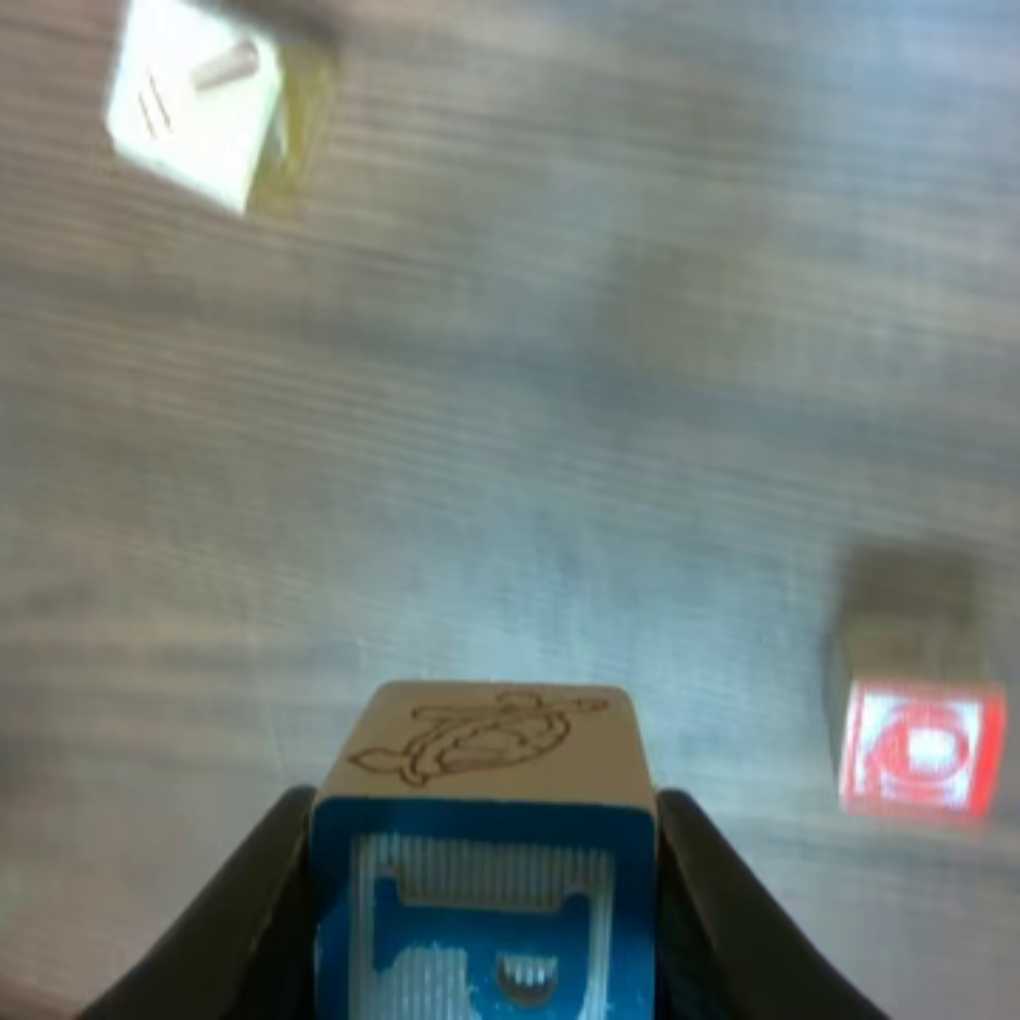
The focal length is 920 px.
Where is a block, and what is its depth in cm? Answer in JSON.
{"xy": [485, 834], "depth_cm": 7.9}
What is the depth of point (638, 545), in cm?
21.9
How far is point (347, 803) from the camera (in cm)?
8.0
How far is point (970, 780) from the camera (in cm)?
18.9
